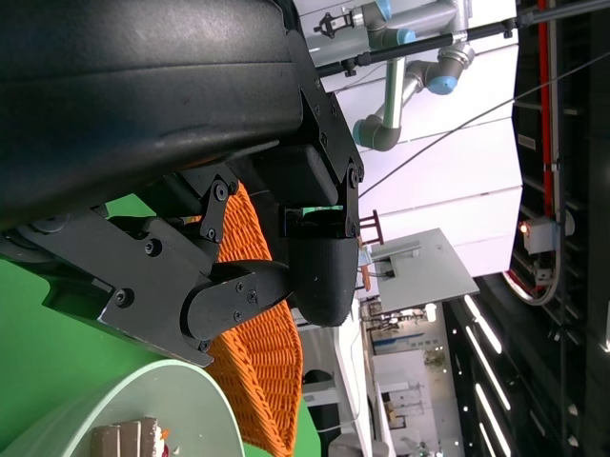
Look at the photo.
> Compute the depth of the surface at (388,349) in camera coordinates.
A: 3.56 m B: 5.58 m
B
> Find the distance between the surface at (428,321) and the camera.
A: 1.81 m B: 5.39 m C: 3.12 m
B
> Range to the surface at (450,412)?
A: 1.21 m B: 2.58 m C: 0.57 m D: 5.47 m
D
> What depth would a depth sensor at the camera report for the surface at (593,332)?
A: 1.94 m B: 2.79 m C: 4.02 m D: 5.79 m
C
